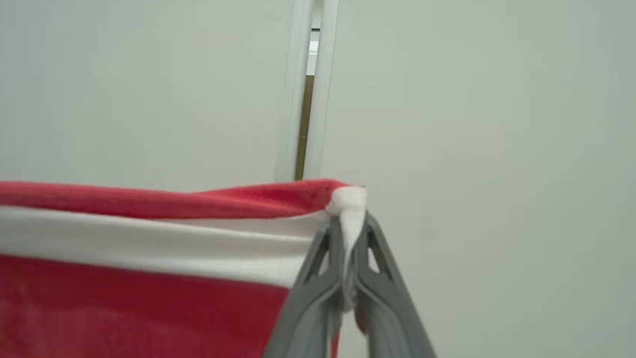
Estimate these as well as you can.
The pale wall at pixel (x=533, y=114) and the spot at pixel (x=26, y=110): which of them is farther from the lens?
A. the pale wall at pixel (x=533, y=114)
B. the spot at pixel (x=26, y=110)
B.
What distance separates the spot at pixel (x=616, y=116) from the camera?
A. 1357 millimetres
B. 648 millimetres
B.
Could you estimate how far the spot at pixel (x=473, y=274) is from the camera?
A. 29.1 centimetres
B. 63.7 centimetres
B.
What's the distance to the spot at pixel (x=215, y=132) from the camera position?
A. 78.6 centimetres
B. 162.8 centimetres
A.
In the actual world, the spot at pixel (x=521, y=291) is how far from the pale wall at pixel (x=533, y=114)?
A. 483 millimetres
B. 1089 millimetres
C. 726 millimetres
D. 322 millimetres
D.
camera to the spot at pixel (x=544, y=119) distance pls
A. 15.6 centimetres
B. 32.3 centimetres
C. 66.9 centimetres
C.
